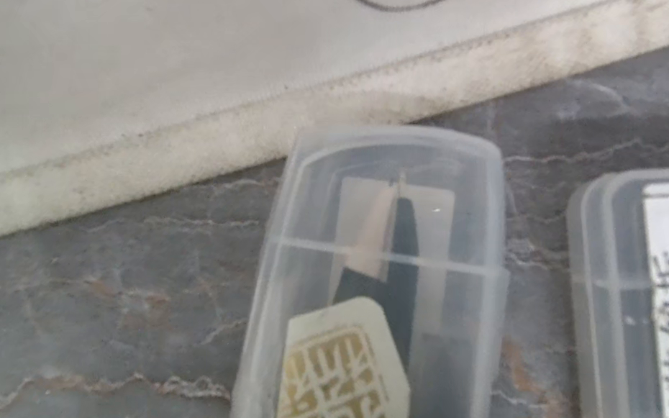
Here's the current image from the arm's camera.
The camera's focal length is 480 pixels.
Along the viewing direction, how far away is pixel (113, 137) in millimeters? 94
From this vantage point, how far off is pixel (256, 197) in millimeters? 98
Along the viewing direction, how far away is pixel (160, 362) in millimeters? 98
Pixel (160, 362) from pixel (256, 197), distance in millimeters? 36
